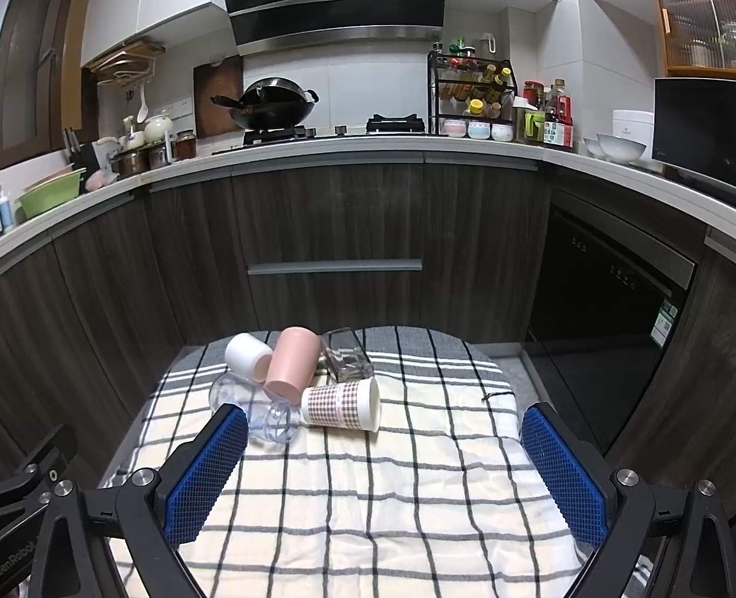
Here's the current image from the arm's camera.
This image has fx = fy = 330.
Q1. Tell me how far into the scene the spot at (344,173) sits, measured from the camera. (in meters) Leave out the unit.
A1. 0.924

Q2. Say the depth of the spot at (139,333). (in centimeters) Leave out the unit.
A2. 96.2

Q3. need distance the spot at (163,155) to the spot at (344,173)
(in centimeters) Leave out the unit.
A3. 101.0

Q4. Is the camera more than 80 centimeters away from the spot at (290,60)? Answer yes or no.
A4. Yes

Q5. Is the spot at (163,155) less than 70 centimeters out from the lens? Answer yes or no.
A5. No

